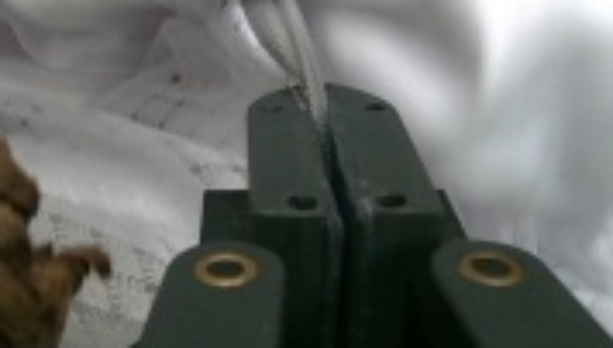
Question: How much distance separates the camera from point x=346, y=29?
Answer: 12.6 centimetres from the camera.

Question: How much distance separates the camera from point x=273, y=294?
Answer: 6.8 centimetres from the camera.

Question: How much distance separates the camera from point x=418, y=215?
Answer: 7.8 centimetres from the camera.

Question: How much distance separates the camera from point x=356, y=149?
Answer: 9.0 centimetres from the camera.

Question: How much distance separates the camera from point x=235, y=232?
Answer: 8.5 centimetres from the camera.

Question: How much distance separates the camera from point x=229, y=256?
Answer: 7.3 centimetres from the camera.

